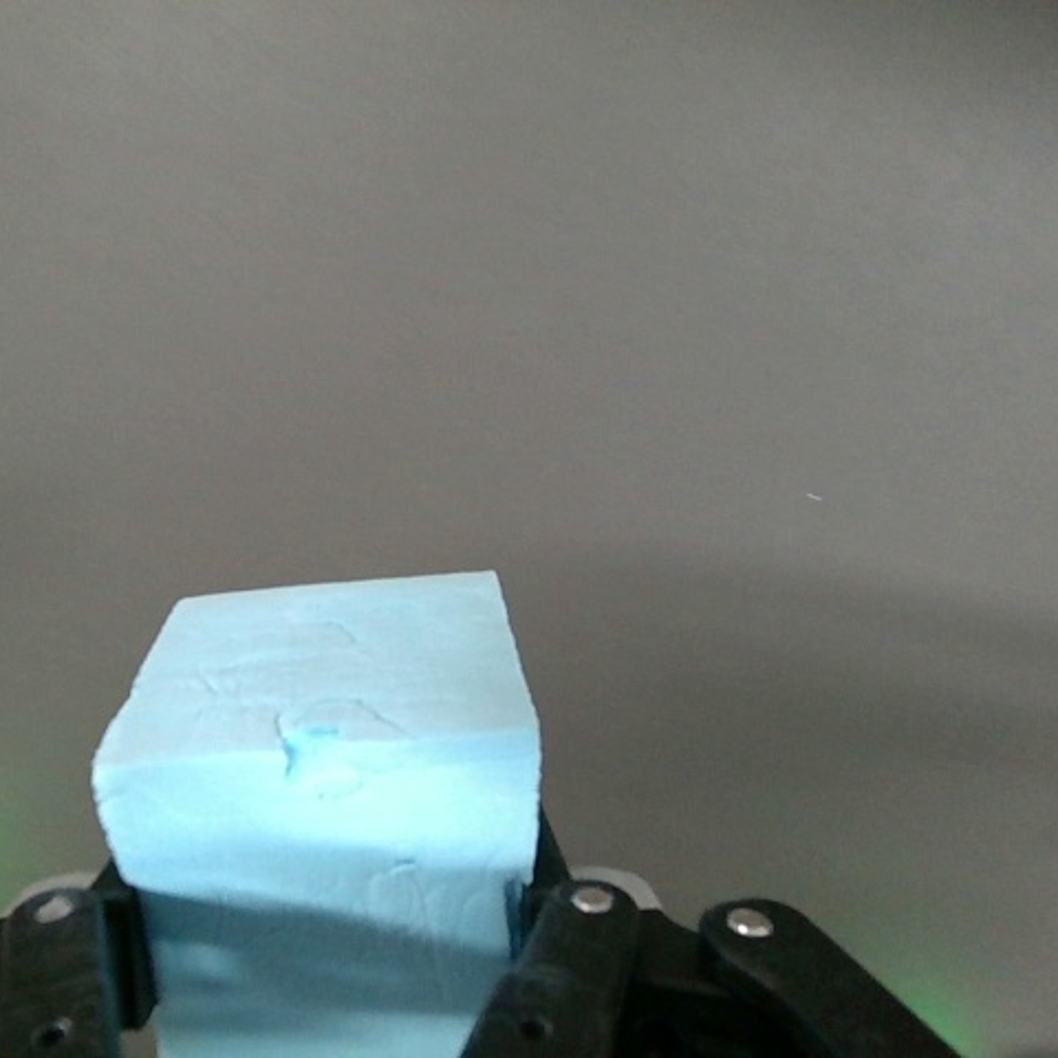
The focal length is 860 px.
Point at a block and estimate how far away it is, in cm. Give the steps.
Pixel: (318, 776)
Endpoints: (109, 842), (535, 808)
Size in pixels = √((535 − 109)² + (842 − 808)²) = 427 px
Physical size ≈ 5.8 cm
Depth = focal length × physical size / size in pixels = 860 × 5.8 / 427 = 11.7 cm
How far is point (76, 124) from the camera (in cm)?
48.8
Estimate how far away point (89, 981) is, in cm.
9.4
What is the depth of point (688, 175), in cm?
49.2
